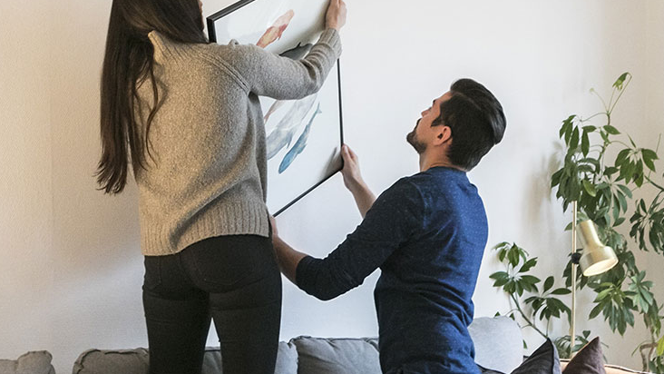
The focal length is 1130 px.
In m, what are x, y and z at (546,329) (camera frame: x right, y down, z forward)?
(0.79, 0.53, 4.10)

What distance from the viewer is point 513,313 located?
397cm

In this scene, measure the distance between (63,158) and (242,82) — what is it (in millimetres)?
645

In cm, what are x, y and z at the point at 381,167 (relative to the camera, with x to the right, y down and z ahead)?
(16, -6, 363)

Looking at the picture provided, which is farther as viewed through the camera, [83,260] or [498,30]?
[498,30]

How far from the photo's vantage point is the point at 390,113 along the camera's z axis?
3650 millimetres

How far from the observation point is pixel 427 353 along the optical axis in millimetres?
2641

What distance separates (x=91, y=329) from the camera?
309 centimetres

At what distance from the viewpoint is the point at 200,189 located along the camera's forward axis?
266 centimetres

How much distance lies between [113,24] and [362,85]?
1043 millimetres

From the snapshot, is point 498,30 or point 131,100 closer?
point 131,100

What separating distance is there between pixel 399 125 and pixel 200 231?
3.86 ft

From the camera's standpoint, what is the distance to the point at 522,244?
4.01 meters

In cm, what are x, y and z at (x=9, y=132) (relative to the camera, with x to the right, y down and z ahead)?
(-82, -14, 300)

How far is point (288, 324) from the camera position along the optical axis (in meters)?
3.41

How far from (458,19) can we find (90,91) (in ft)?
4.39

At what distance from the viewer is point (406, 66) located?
3.69 metres

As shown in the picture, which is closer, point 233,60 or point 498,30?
point 233,60

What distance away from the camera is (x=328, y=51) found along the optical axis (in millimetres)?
3030

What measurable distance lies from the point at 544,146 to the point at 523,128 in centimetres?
12

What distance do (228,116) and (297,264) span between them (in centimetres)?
43
